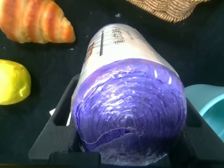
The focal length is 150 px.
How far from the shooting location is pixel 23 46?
0.735 ft

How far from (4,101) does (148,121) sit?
184 millimetres

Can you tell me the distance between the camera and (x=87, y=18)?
21.2cm

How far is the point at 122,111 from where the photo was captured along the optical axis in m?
0.075

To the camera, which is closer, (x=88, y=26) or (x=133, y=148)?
(x=133, y=148)

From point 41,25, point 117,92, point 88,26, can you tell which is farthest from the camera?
point 88,26

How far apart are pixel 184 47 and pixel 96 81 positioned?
0.171 metres

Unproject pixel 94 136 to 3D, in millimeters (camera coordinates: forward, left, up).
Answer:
(80, 9, -28)

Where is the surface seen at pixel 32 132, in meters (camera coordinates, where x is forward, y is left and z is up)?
(0.231, 0.124, -0.076)

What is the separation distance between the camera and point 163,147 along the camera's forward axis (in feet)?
0.287

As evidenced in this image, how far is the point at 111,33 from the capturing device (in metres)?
0.138

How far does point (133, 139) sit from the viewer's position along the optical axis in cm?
8.1

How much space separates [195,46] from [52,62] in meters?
0.200

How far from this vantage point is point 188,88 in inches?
7.25

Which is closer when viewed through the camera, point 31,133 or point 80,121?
point 80,121

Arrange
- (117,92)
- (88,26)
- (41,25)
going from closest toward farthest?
(117,92) → (41,25) → (88,26)

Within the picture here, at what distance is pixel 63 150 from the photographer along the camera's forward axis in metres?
0.072

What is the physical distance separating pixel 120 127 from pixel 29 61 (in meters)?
0.202

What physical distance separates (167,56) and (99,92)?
15.9cm

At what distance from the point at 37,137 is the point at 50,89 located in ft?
0.257

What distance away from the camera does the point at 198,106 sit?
0.122m

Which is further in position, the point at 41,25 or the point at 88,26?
the point at 88,26

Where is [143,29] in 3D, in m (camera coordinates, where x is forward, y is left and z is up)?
(0.205, -0.043, 0.073)
